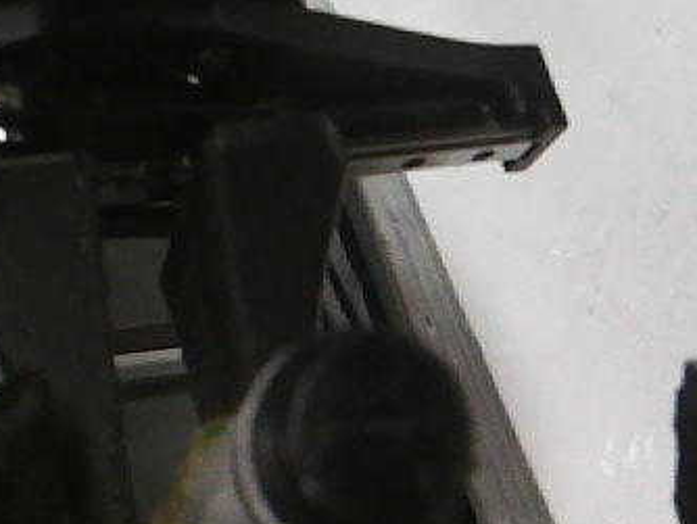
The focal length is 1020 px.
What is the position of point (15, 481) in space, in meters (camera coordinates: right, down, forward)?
(-0.031, 0.020, 0.098)

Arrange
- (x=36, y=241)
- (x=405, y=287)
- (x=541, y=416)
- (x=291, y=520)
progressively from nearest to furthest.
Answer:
(x=291, y=520)
(x=36, y=241)
(x=541, y=416)
(x=405, y=287)

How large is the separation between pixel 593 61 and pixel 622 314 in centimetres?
10.5

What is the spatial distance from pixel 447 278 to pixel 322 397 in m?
0.291

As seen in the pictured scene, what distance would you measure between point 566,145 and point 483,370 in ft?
0.283

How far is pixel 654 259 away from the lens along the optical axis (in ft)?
1.027

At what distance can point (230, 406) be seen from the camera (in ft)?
0.464

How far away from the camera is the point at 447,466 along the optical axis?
0.239 ft

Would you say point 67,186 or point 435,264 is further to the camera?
point 435,264

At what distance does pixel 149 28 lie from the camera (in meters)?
0.141

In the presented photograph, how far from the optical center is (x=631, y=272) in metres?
0.316

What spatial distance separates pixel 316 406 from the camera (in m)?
0.070

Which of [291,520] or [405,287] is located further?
[405,287]

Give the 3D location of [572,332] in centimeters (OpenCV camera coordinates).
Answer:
(7.0, 2.2, 31.9)

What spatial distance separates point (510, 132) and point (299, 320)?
0.192 ft

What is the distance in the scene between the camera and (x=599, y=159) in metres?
0.343

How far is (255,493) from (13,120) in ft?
0.281

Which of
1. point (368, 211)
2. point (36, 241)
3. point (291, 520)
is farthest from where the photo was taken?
point (368, 211)

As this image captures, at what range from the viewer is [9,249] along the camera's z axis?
0.137m

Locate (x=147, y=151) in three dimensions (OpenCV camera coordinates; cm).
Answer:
(-3.0, -1.6, 15.2)

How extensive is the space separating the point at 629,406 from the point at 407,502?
239 millimetres

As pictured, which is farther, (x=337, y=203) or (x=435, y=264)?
(x=435, y=264)

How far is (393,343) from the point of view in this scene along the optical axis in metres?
0.075
